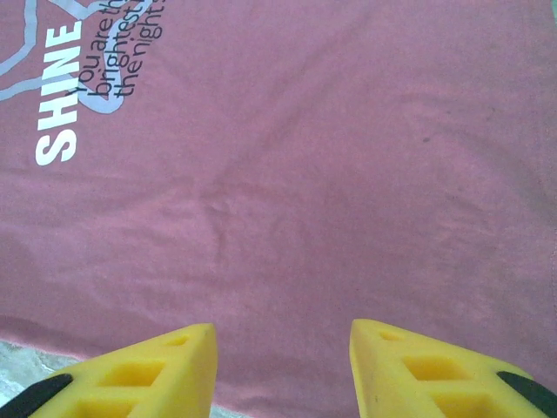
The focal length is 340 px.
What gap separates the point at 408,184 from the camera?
209 mm

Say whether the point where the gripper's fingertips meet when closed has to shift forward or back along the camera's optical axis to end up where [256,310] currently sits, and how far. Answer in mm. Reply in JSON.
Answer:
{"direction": "forward", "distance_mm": 101}

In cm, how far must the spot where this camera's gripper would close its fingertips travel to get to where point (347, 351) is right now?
10.2

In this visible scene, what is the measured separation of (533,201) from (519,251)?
0.106ft

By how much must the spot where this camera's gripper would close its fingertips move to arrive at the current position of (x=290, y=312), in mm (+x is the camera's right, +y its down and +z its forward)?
(5, 22, 98)

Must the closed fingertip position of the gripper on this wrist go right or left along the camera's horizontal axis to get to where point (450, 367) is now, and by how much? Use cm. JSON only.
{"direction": "right", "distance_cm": 3.4}

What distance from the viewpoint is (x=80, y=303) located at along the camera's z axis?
208 millimetres

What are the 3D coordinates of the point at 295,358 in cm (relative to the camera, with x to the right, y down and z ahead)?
(0.9, 8.0, 18.2)

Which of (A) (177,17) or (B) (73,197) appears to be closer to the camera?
(B) (73,197)

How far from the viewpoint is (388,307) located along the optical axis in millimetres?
186

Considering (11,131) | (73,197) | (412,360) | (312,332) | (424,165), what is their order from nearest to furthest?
(412,360) < (312,332) < (424,165) < (73,197) < (11,131)

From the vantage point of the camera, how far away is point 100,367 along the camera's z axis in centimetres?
6.8

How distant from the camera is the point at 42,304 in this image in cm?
21.1

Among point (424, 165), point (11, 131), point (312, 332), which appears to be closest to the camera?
point (312, 332)

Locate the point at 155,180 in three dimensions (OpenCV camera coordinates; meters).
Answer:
(-0.085, -0.020, 0.233)

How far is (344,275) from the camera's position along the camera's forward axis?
19.5 centimetres

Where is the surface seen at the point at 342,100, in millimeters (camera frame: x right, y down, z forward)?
(44, -76, 237)

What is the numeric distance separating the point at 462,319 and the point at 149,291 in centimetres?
17.9

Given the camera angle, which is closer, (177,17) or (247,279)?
(247,279)

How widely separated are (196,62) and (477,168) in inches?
8.53

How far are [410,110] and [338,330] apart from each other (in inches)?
5.92

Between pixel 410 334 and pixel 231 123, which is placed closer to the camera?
pixel 410 334

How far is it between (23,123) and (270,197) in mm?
213

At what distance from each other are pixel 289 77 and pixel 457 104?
117 millimetres

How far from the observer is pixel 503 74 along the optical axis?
0.749 ft

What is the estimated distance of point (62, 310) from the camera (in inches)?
8.19

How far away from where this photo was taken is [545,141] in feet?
0.682
